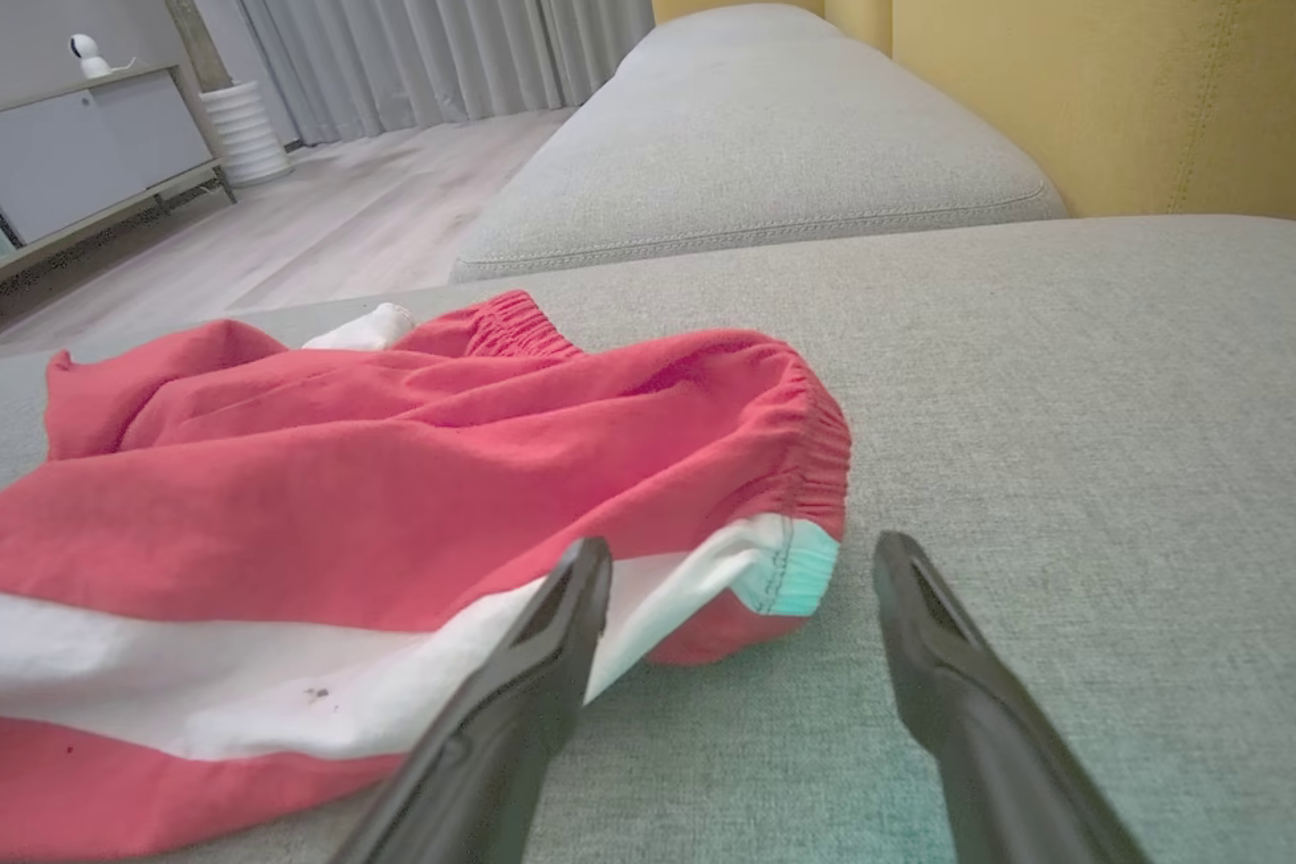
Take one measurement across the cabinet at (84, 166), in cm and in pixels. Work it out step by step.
Actual span ≈ 33.4 cm
Edges: (59, 95), (101, 211)
Span in the image = √((101 − 59)² + (211 − 95)²) = 123 px
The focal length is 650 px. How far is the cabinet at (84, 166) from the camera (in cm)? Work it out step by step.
Distance from the camera = focal length × actual span / span in the image = 650 × 33.4 / 123 = 176.5 cm
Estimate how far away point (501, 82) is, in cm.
316.2
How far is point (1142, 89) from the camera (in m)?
0.467
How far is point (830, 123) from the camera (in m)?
0.640
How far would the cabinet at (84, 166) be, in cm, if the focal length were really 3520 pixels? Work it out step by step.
Distance from the camera = focal length × actual span / span in the image = 3520 × 33.4 / 123 = 955.8 cm
